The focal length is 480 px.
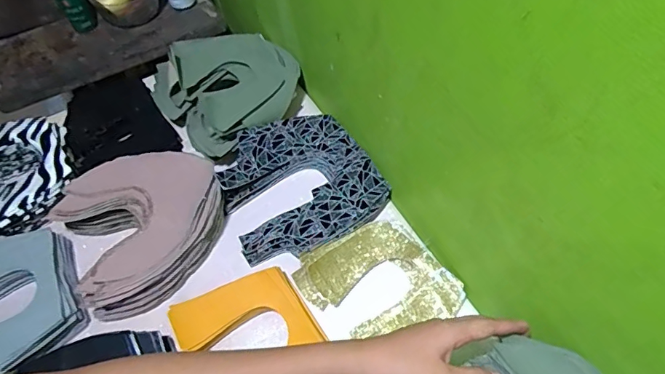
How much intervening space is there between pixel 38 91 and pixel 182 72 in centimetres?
29.7

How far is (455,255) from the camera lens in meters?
0.516

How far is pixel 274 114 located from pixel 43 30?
51.5 centimetres

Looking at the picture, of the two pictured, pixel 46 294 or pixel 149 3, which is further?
pixel 149 3

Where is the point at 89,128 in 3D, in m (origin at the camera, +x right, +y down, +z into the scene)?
(-0.343, -0.083, 0.672)

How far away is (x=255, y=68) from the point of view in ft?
2.239

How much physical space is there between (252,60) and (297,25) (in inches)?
3.35

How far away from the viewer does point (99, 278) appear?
50.5 cm

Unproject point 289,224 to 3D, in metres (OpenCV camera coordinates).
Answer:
(-0.051, 0.045, 0.565)

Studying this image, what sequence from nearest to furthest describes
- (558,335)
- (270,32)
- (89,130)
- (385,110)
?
(558,335) < (385,110) < (89,130) < (270,32)

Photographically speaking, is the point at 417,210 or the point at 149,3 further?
the point at 149,3

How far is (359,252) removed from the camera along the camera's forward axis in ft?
1.798

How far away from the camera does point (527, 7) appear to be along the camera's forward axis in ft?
0.895

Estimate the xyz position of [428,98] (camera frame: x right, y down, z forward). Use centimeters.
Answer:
(8.5, -7.8, 42.1)

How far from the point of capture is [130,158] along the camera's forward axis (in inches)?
23.44

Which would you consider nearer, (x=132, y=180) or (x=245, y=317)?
(x=245, y=317)

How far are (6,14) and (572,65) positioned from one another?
3.091ft

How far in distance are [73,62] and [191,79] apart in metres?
0.285

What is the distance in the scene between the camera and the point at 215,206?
56.1cm

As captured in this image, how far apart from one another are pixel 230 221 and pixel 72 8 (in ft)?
1.652

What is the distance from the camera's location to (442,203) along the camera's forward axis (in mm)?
497

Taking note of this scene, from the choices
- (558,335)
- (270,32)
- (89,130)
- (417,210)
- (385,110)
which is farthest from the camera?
(270,32)

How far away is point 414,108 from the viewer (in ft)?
1.479
